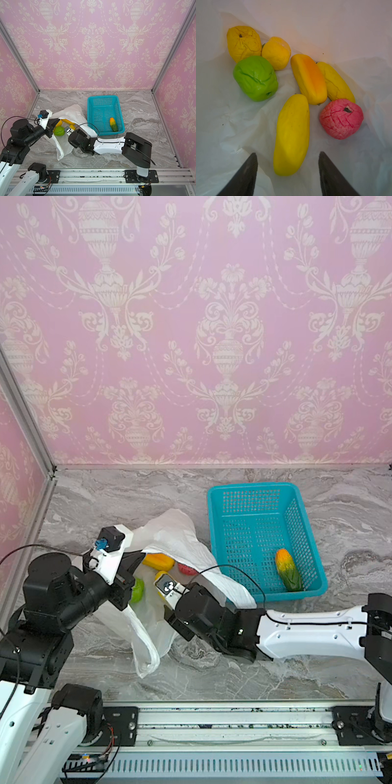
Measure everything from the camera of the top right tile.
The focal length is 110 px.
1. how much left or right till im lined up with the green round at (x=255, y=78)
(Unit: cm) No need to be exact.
left by 5 centimeters
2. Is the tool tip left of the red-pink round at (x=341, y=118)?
yes
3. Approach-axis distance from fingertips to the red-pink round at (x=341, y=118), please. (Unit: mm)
approximately 86 millimeters
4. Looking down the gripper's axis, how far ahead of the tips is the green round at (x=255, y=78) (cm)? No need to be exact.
approximately 11 centimeters
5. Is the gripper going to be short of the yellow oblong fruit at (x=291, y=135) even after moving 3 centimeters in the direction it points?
yes
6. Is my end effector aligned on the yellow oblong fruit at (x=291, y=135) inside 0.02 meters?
no
